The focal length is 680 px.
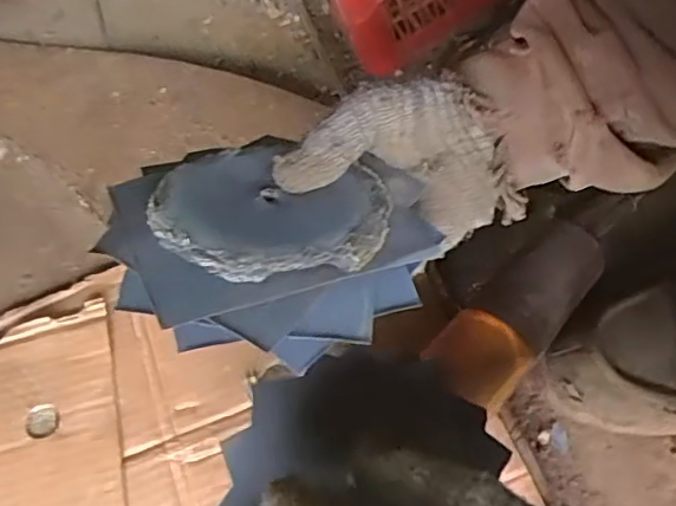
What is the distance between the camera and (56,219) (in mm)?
585

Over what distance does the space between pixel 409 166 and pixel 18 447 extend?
0.338 metres

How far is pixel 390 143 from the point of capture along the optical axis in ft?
1.214

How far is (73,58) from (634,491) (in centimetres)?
60.7

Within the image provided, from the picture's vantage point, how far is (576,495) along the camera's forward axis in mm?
477

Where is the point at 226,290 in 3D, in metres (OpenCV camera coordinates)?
(-0.051, 0.017, 0.312)

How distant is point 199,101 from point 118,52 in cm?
10.7

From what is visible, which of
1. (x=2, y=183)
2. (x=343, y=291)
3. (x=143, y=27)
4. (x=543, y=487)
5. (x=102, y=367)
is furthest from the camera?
(x=143, y=27)

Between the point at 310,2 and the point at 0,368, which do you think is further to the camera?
the point at 310,2

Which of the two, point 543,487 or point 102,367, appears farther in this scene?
point 102,367

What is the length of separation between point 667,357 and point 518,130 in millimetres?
218

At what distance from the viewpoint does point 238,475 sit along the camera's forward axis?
1.262ft

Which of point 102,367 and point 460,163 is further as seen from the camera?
point 102,367

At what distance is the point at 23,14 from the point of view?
0.685 m

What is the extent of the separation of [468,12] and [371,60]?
10.3cm

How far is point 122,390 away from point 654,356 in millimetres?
378

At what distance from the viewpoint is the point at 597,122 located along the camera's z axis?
0.346 meters

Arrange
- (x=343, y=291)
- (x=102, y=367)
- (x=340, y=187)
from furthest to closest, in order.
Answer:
(x=102, y=367)
(x=340, y=187)
(x=343, y=291)

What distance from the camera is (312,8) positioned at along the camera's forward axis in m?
0.692

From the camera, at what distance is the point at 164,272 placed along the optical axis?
316mm

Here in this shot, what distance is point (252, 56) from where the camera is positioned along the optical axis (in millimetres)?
664

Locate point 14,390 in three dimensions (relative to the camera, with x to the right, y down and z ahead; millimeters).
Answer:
(-237, 101, 501)

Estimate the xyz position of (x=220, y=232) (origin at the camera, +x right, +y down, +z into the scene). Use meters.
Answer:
(-0.056, -0.010, 0.324)
